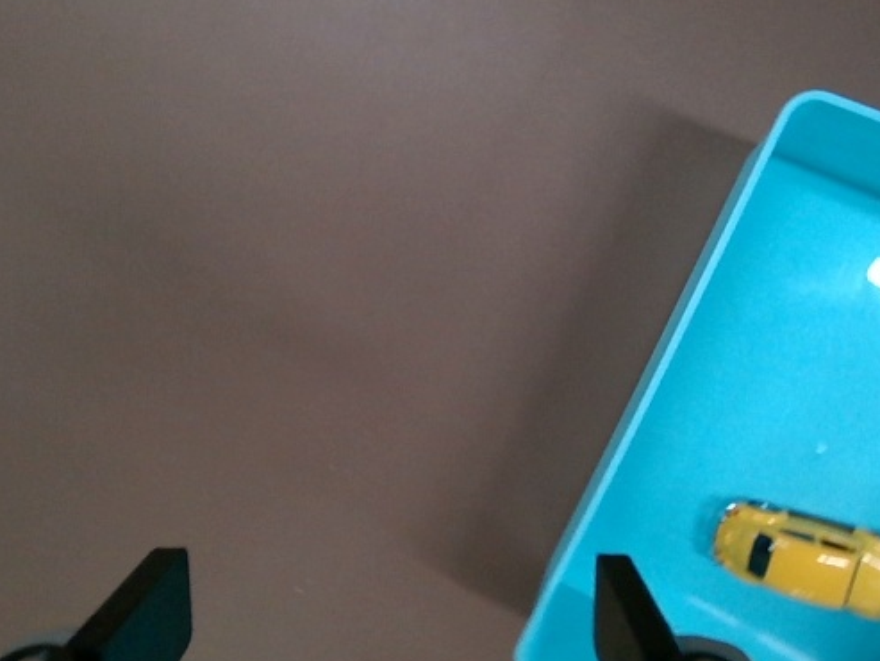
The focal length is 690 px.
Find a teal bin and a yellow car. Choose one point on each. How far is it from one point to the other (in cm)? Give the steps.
Teal bin: pixel (825, 377), depth ≈ 40.7 cm
Yellow car: pixel (814, 560), depth ≈ 38.6 cm
Difference in the image plane ≈ 10.2 cm
Depth difference = 40.7 - 38.6 = 2.1 cm
Distance = √(difference in the image plane² + depth difference²) = √(10.2² + 2.1²) = 10.4 cm
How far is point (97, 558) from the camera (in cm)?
52.9
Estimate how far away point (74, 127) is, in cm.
49.5
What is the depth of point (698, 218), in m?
0.41
